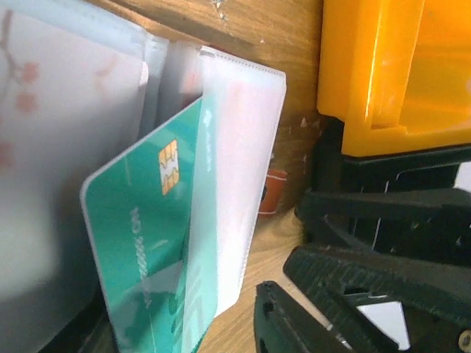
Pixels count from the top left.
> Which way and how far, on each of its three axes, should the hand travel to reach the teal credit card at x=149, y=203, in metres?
left: 0.009; up: 0.034; back: 0.006
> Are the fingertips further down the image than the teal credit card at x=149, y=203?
yes
